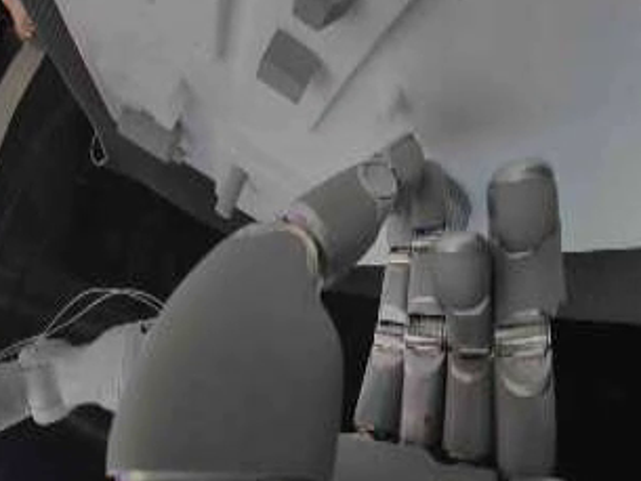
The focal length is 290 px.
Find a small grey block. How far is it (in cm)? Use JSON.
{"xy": [286, 64], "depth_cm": 10.1}
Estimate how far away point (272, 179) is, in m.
0.23
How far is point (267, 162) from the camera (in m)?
0.22
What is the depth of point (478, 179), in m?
0.14
